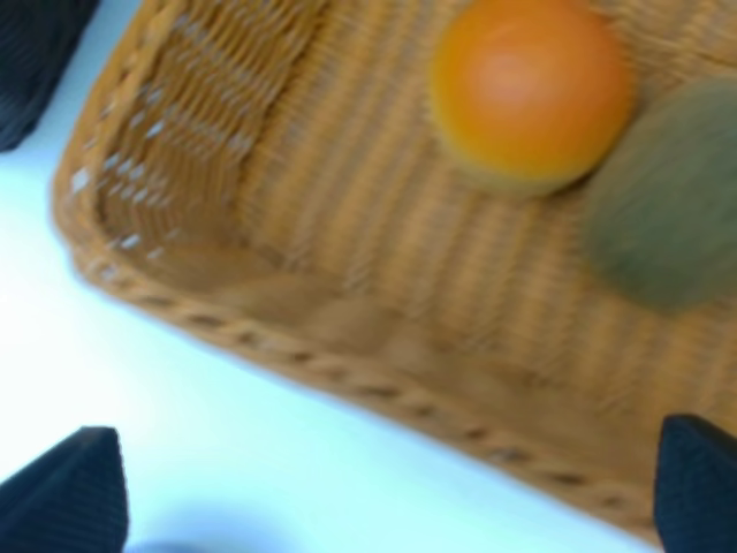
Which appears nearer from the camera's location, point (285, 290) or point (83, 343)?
point (285, 290)

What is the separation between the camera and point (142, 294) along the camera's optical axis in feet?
0.62

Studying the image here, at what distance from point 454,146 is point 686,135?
67mm

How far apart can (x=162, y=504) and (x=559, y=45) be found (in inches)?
8.02

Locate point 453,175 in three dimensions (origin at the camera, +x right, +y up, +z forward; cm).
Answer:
(2.9, 3.7, 24.9)

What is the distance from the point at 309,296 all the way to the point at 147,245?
0.05m

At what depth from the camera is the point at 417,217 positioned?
248mm

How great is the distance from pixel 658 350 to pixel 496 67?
106mm

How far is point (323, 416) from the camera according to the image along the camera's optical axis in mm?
259

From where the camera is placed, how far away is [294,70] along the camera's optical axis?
0.864ft

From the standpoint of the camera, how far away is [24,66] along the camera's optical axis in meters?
0.24

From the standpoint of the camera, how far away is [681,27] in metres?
0.24

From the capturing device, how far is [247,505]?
0.25 meters

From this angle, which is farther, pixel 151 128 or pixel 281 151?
pixel 281 151

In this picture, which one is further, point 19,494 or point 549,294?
point 549,294

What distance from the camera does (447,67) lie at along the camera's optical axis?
21.7 centimetres

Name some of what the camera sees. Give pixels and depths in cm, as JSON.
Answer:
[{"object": "orange-red fruit", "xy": [530, 85], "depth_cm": 20.8}]

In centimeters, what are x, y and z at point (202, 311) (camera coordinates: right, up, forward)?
(-4.5, -0.9, 18.8)
